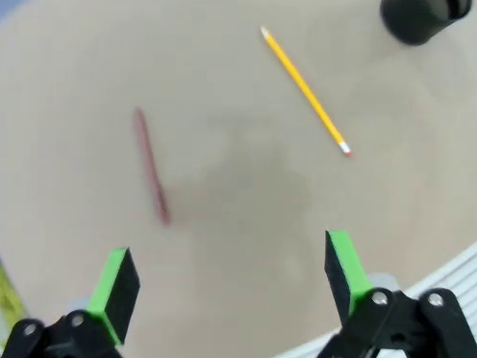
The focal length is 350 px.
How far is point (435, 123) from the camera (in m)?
0.39
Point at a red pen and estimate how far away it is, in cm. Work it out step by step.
Location: (150, 164)
Edges: (135, 108), (166, 224)
Apparent size = sqrt((166 - 135)**2 + (224 - 108)**2) = 120 px
Actual size ~ 14.5 cm
Depth = focal length * actual size / apparent size = 350 * 14.5 / 120 = 42.3 cm
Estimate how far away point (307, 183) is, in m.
0.40
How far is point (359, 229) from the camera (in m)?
0.40
